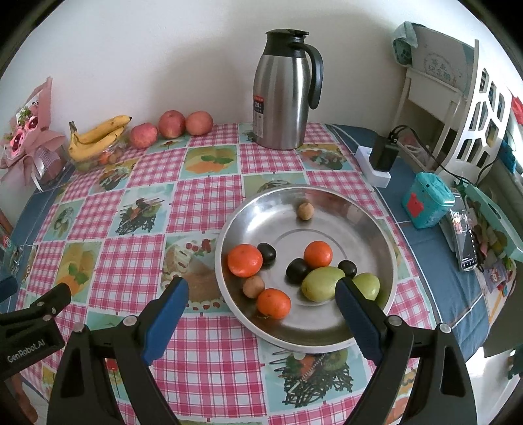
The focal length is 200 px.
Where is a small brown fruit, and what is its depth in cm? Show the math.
Position in the image: (253, 285)
Endpoints: (245, 295), (261, 278)
Size in pixels = sqrt((261 - 245)^2 + (295 - 278)^2) = 23 px
Real size ≈ 2.6 cm
Depth = focal length * real size / size in pixels = 200 * 2.6 / 23 = 22.6 cm
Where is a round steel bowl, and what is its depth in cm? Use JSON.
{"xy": [313, 326], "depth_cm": 20.5}
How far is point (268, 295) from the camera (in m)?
0.200
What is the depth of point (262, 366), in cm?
17.6
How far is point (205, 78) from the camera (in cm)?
40.9
